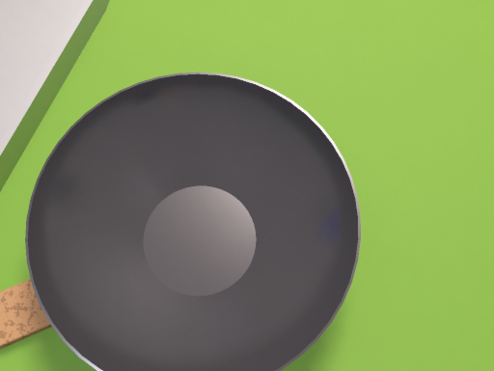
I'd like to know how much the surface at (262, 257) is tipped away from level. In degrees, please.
about 29°

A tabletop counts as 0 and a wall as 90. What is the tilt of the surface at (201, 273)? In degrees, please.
about 0°

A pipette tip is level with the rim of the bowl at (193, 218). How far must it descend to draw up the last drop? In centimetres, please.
about 5 cm

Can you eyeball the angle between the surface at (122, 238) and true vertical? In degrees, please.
about 60°

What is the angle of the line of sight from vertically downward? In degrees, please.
about 19°

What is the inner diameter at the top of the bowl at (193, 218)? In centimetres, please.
about 21 cm

